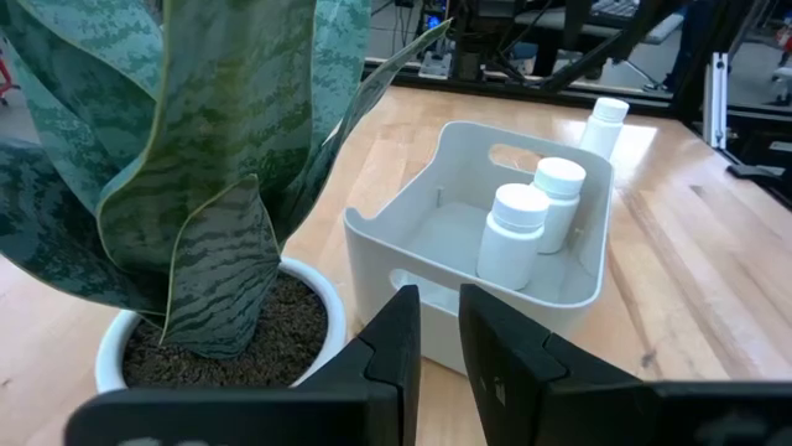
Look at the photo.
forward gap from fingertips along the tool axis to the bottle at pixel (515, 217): 147 millimeters
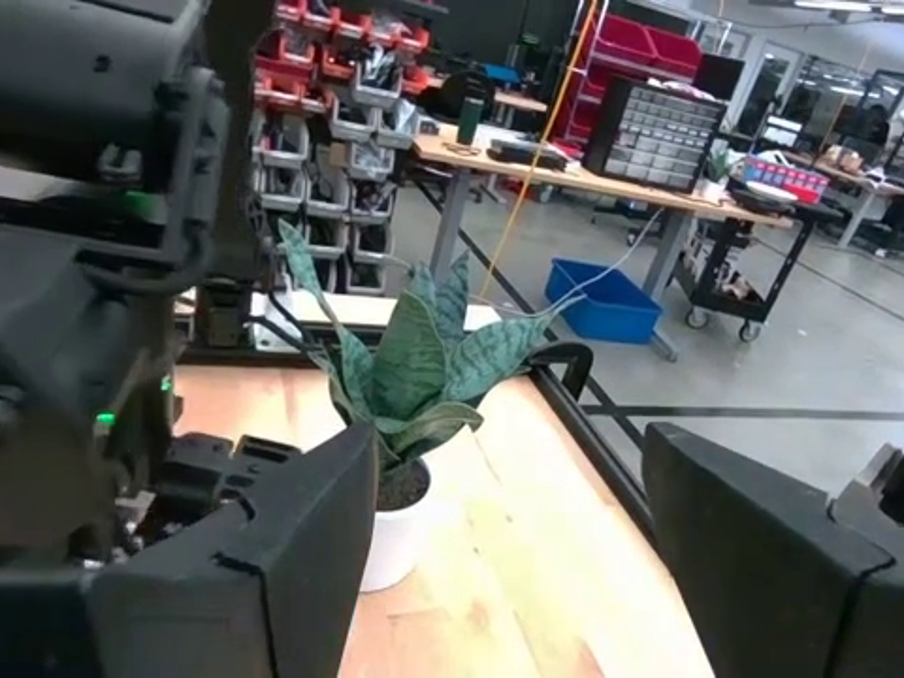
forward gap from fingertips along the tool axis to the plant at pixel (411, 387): 237 millimeters
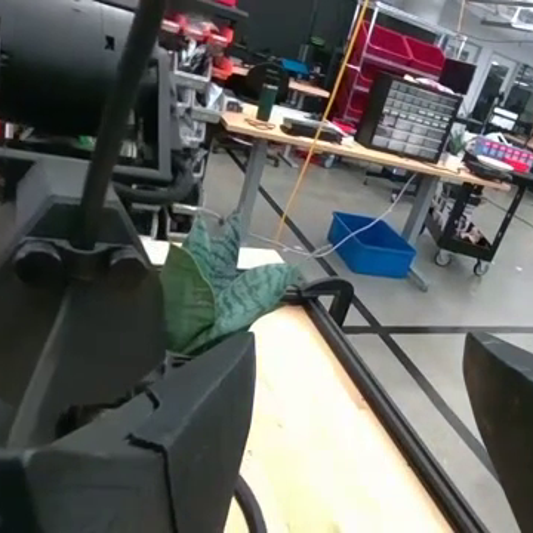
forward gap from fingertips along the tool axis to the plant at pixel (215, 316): 217 millimeters
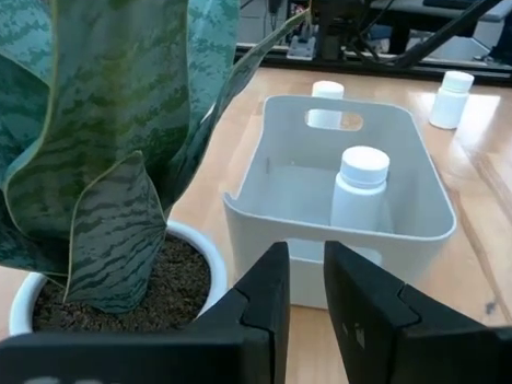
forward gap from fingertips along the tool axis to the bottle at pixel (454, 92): 381 millimeters
